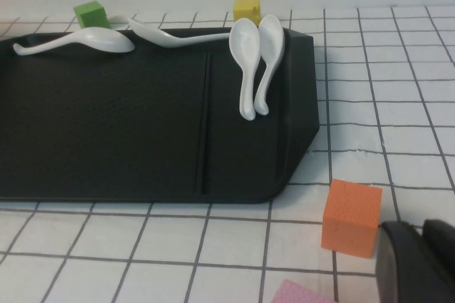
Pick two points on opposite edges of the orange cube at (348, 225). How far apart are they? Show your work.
Real span ≈ 4.7 cm
Endpoints: (344, 252), (357, 183)
Apparent span = √((357 - 344)² + (252 - 183)²) = 70 px
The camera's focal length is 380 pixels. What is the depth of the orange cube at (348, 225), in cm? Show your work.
Depth = focal length · real span / apparent span = 380 · 4.7 / 70 = 25.5 cm
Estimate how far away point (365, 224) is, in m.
0.231
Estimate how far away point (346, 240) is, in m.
0.248
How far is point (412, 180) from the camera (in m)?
0.306
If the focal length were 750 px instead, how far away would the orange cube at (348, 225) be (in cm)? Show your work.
Depth = focal length · real span / apparent span = 750 · 4.7 / 70 = 50.4 cm
